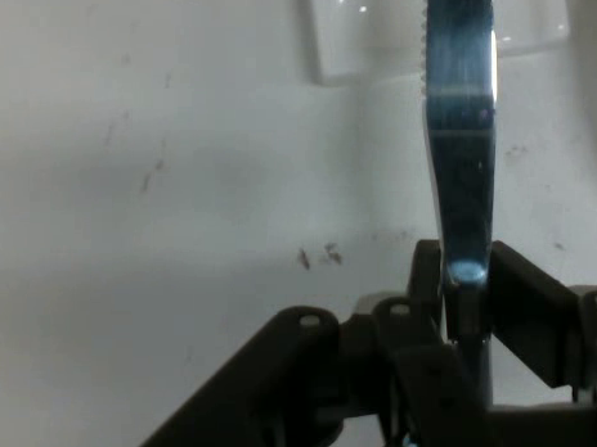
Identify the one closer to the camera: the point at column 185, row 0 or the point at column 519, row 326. The point at column 519, row 326.
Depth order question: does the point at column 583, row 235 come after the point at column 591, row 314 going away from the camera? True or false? True.
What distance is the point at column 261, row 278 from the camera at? 24.7 centimeters.
